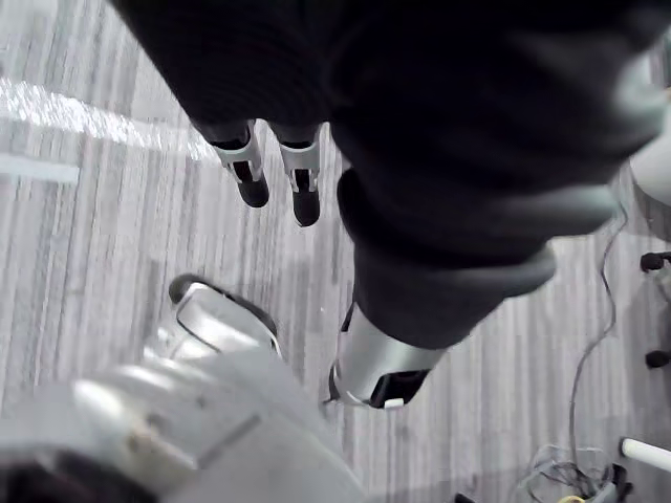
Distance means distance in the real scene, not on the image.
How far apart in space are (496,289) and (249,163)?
144 mm

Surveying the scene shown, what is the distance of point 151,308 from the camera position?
1.726 ft

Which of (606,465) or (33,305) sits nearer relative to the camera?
(33,305)

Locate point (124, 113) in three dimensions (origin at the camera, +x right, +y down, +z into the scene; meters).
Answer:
(-0.367, -0.247, 0.528)

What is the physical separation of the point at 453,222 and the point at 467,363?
854 millimetres

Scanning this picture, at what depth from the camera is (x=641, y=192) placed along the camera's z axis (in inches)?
45.89

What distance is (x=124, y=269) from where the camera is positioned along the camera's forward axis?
515mm

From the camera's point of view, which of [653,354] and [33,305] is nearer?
[33,305]

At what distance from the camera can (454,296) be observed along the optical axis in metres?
0.066

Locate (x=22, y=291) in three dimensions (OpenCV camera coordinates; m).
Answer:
(-0.475, 0.045, 0.463)

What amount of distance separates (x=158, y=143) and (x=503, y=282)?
2.067 ft

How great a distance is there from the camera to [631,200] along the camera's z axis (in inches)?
44.93

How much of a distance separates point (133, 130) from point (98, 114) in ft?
0.176

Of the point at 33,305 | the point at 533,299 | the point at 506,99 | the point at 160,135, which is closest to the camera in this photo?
the point at 506,99

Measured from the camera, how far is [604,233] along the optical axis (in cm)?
107.4

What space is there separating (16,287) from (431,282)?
63.8 cm

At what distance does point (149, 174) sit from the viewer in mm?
538

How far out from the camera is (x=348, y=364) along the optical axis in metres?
0.098

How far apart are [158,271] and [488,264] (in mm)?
581

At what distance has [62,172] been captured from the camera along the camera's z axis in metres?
0.492

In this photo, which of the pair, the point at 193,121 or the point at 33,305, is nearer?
the point at 193,121

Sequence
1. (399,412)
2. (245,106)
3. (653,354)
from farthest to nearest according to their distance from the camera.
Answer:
(653,354), (399,412), (245,106)

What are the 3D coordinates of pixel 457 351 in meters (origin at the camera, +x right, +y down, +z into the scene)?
(0.288, 0.229, 0.802)
